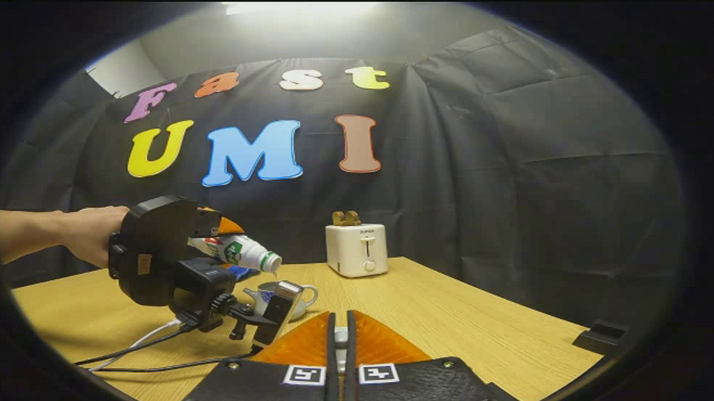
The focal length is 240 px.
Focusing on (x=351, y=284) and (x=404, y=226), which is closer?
(x=351, y=284)

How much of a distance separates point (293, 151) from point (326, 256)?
0.451 m

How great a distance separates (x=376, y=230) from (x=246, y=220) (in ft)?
1.522

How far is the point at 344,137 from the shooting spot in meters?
0.848

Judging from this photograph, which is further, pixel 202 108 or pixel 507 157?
pixel 202 108

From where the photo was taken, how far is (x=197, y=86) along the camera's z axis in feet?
2.770

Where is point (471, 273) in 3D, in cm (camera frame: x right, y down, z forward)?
(39.2, 26.0, 67.2)

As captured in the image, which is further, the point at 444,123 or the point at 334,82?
the point at 334,82

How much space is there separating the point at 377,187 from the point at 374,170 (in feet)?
0.245

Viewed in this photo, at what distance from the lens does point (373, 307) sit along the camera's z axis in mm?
352

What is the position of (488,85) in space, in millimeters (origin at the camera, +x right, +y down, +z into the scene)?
(491, -489, 643)

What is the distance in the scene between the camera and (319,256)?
79.1 centimetres

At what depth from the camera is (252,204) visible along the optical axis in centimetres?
74.3

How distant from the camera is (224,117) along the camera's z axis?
2.639ft

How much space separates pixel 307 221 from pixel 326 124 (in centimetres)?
43.0

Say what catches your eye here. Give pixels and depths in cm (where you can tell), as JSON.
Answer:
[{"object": "teapot lid", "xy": [339, 335], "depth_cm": 9.7}, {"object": "white toaster", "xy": [357, 248], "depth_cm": 56.0}, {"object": "black block", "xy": [600, 339]}, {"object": "bottle", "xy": [241, 251]}]

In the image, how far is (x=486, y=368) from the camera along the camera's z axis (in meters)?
0.138

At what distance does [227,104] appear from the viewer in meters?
0.832
